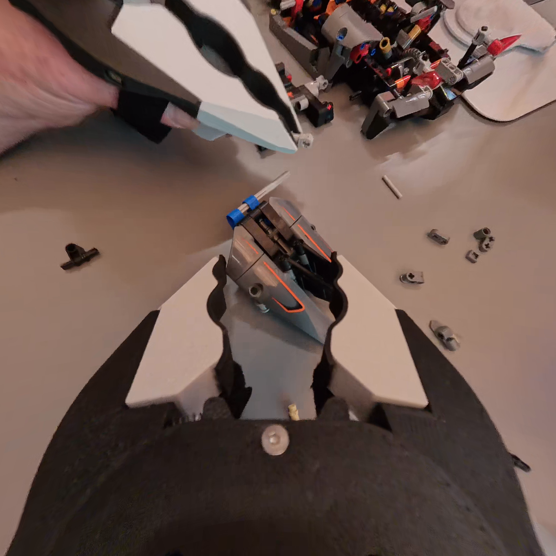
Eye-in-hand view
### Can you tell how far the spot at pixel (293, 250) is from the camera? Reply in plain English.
It's about 146 mm away.

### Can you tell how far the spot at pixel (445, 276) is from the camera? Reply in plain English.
It's about 180 mm away.

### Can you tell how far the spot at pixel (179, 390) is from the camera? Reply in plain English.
It's about 62 mm away.

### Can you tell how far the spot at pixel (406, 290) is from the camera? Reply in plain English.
It's about 176 mm away.

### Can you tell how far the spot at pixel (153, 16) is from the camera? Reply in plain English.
It's about 105 mm away.

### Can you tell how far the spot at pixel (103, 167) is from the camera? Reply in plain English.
It's about 187 mm away.

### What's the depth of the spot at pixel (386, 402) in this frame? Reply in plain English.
Depth: 61 mm.

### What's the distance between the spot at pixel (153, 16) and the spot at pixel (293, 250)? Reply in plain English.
Straight line: 126 mm.

